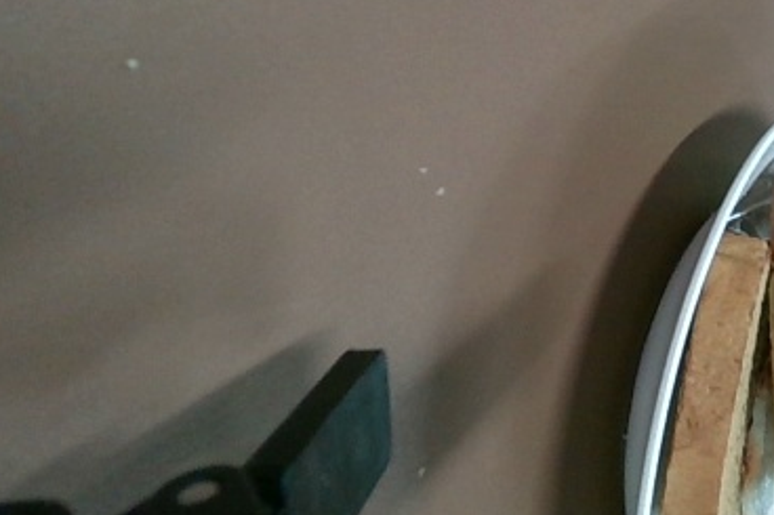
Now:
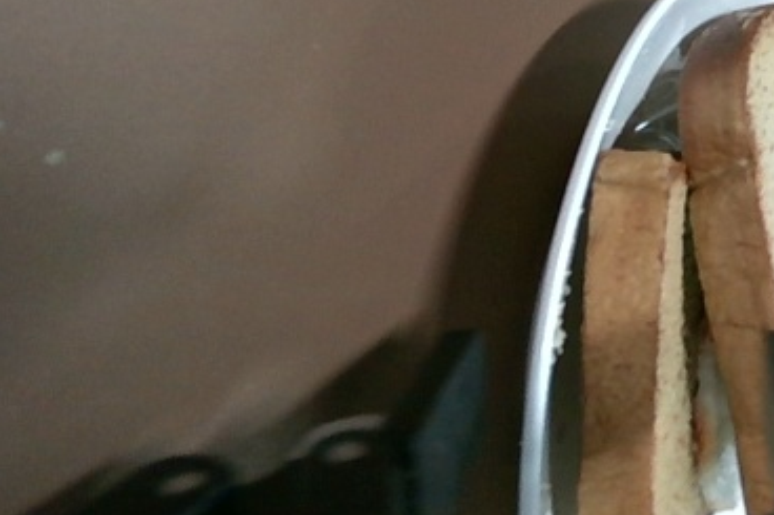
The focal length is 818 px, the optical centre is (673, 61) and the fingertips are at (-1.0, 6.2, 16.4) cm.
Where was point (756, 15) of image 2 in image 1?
out of view
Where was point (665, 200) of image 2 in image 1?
[759, 274]
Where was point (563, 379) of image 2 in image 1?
[676, 388]
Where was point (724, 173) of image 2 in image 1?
out of view
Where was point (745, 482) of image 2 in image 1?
out of view
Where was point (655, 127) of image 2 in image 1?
[750, 215]
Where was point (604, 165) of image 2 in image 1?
[721, 241]
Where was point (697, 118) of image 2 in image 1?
out of view
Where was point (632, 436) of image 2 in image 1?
[712, 439]
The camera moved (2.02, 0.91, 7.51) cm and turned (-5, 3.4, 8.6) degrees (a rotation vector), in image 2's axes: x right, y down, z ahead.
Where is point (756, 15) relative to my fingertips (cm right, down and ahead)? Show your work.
Same point in image 1: out of view, so can't triangulate
Depth by eye ≈ 21.7 cm
Right of the camera = (x − centre x) × depth / focal length = (756 − 673) × 21.7 / 818 = 2.2 cm
Down from the camera = (y − centre y) × depth / focal length = (15 − 61) × 21.7 / 818 = -1.2 cm
From the fingertips = (right, down, depth) − fingertips = (2.2, -1.2, 21.7) − (-1.0, 6.2, 16.4) = (3.2, -7.4, 5.3) cm
Between the fingers? no
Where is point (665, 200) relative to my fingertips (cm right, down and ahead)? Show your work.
Same point in image 1: (759, 274)
Lens distortion: small
Without the rotation = (759, 274) rotated by (5, -3.4, -8.6) degrees = (734, 187)
Disparity in x = 734 − 665 = 69 px
Pixels from centre = 734 − 673 = 61 px
Depth = (focal length × move right − pixels from centre × move ahead) / disparity = (818 × 2.02 − 61 × 7.51) / 69 = (1652.36 − 458.11) / 69 = 1194.25 / 69 = 17.3 cm
Right of the camera = (x − centre x) × depth / focal length = (665 − 673) × 17.3 / 818 = -0.2 cm
Down from the camera = (y − centre y) × depth / focal length = (200 − 61) × 17.3 / 818 = 2.9 cm
From the fingertips = (right, down, depth) − fingertips = (-0.2, 2.9, 17.3) − (-1.0, 6.2, 16.4) = (0.8, -3.3, 0.9) cm
Between the fingers? no
